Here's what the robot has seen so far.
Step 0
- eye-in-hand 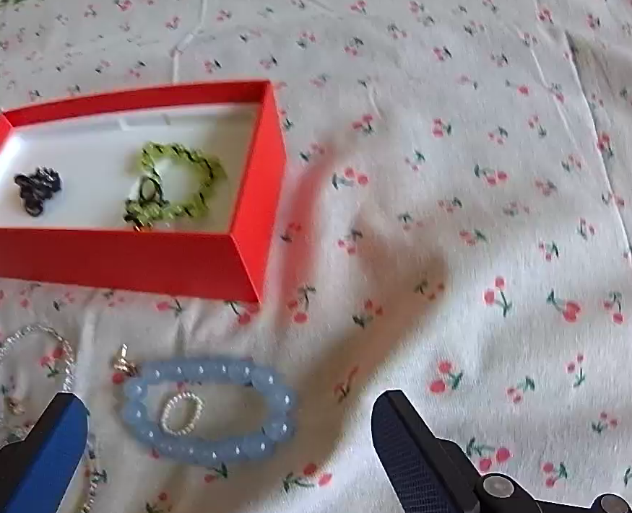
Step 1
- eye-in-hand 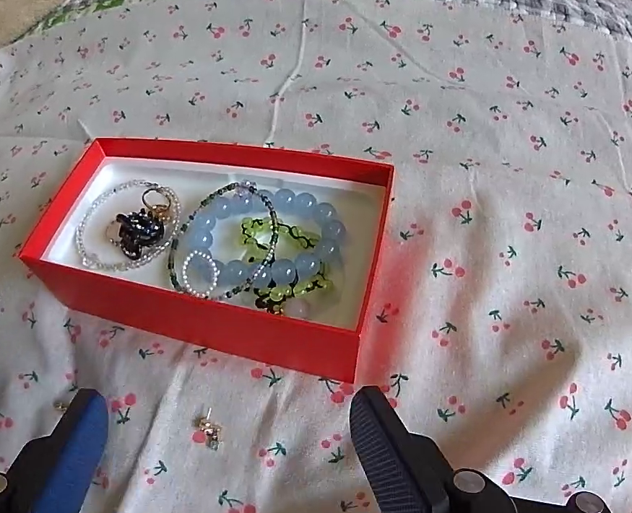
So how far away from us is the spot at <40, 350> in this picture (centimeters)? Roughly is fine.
22 centimetres
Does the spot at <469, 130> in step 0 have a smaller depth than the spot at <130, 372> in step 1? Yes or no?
no
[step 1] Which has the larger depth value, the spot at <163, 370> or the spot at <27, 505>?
the spot at <163, 370>
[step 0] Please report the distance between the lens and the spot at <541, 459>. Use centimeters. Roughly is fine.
15 centimetres
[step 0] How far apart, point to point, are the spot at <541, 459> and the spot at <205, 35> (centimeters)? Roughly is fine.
34 centimetres
